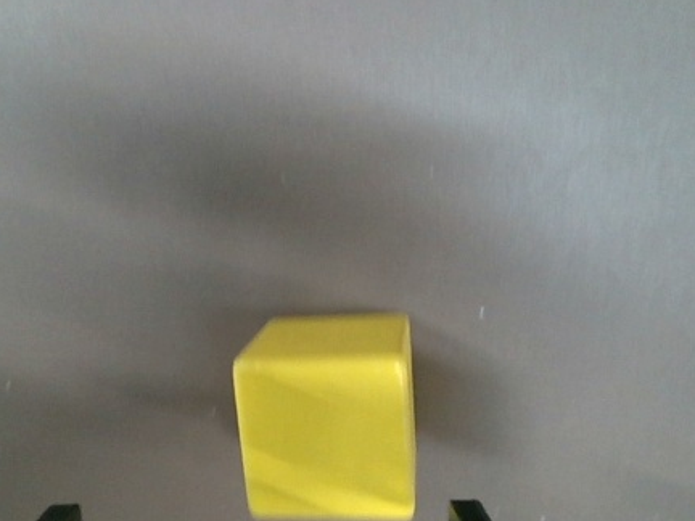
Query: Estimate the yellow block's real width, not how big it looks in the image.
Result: 4.9 centimetres
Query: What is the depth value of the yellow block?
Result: 17.1 centimetres
